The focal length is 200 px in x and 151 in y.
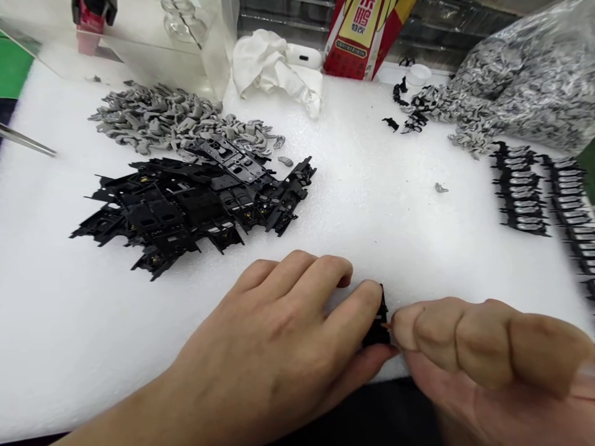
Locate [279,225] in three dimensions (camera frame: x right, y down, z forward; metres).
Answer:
(-0.014, 0.003, 0.159)

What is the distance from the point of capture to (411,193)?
0.624 feet

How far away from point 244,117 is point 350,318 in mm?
236

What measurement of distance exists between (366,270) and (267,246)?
3.51 inches

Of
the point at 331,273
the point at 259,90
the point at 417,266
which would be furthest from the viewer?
the point at 259,90

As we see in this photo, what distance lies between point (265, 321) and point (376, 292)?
0.237 ft

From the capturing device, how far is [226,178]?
0.15 meters

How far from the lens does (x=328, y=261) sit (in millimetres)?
122

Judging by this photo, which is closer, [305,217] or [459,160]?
[305,217]

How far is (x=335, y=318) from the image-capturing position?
10.8 centimetres

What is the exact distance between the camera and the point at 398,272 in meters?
0.17

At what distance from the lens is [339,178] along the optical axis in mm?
188

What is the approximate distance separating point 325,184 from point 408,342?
17.0 cm

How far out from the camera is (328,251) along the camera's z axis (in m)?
0.17

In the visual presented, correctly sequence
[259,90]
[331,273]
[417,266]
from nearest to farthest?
[331,273] < [417,266] < [259,90]

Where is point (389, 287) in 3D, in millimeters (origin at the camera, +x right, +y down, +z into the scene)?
(81, 75, 164)

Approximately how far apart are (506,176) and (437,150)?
86 mm

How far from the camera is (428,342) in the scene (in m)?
0.10

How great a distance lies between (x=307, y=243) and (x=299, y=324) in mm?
83

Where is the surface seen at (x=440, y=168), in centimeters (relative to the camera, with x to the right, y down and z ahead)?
(15.6, -7.9, 20.2)

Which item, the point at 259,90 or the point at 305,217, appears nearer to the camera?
the point at 305,217

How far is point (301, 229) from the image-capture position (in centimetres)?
17.3
